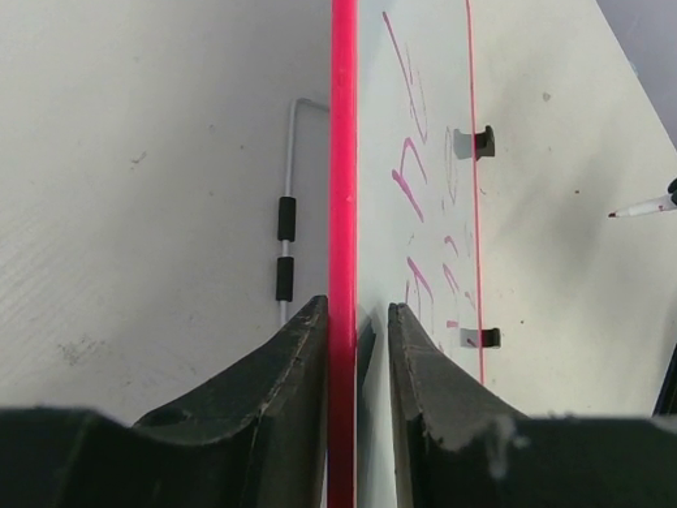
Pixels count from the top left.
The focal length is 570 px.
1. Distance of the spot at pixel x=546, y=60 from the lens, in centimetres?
It's roughly 53.4 centimetres from the lens.
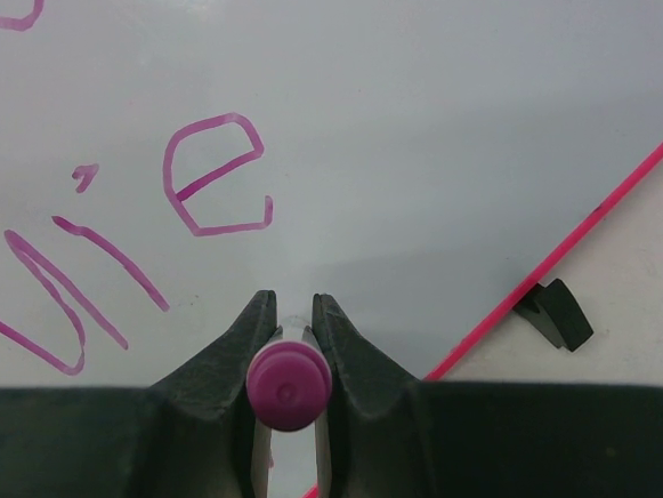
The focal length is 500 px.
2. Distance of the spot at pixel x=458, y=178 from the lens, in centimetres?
It's roughly 18.4 centimetres from the lens.
